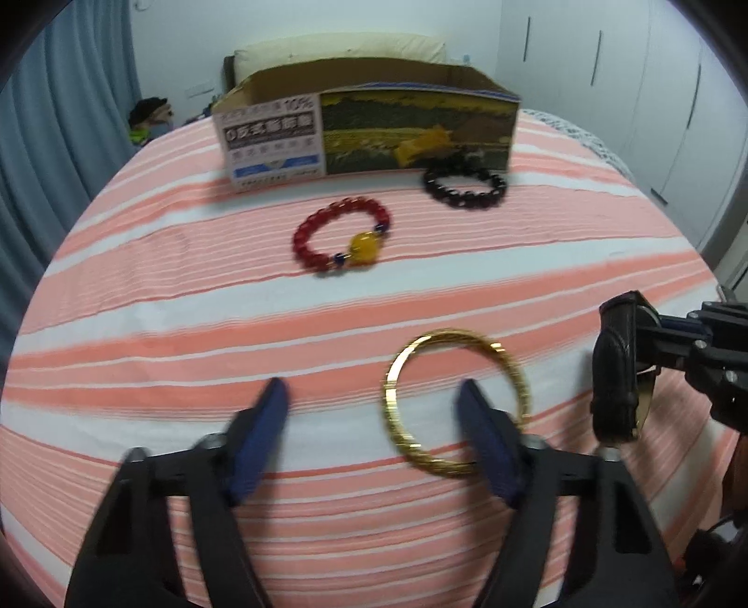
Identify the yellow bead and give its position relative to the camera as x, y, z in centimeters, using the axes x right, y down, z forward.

(-0.4, -3.7, 16.3)

